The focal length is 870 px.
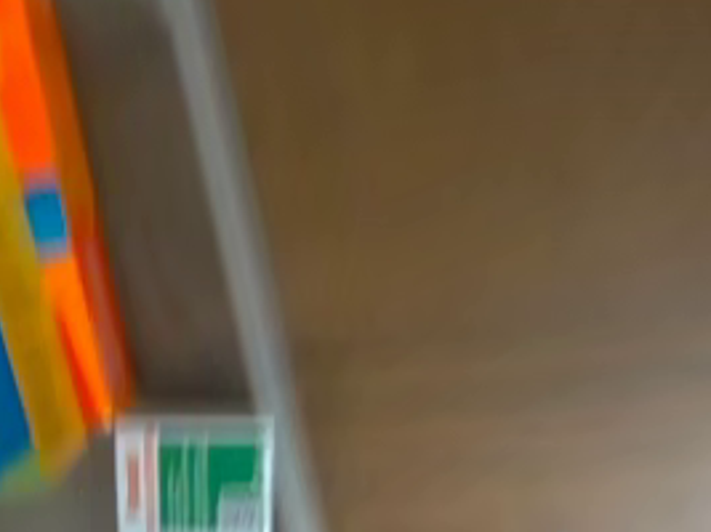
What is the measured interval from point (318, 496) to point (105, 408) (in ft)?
0.287

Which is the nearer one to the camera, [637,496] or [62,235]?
[62,235]

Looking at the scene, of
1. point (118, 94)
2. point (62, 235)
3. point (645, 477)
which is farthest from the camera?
point (645, 477)

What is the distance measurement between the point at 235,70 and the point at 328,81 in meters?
0.032

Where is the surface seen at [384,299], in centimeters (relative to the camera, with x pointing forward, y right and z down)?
(30.7, 0.9, 1.2)

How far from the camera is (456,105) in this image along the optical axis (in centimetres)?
30.3

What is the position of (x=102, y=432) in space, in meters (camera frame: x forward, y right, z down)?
(0.300, -0.091, 0.060)

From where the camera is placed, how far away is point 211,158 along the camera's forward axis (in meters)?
0.299

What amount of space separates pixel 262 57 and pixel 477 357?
128mm

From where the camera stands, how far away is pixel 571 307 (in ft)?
1.020

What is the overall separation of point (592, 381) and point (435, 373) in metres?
0.053

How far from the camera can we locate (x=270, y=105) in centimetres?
29.9

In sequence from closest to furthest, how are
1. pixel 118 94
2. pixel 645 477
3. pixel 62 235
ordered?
pixel 62 235
pixel 118 94
pixel 645 477

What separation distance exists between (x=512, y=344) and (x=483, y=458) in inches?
1.64

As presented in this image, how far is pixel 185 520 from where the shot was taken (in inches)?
11.02

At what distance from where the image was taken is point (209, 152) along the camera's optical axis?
0.980ft

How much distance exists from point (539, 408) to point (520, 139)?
9.3cm

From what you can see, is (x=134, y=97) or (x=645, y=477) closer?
(x=134, y=97)

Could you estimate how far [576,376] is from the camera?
313 mm

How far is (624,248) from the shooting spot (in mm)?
310

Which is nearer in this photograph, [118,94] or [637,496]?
[118,94]

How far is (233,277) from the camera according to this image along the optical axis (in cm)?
30.3

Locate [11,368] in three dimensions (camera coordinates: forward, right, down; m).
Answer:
(0.217, -0.091, 0.027)
